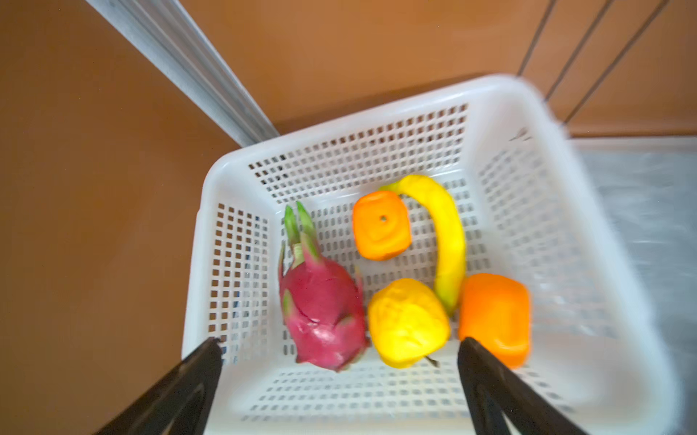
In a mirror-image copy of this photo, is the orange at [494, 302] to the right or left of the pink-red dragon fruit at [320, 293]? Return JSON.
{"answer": "left"}
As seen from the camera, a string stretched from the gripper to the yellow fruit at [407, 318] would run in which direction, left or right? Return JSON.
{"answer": "right"}
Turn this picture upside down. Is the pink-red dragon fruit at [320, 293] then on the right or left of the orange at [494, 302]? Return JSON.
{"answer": "right"}
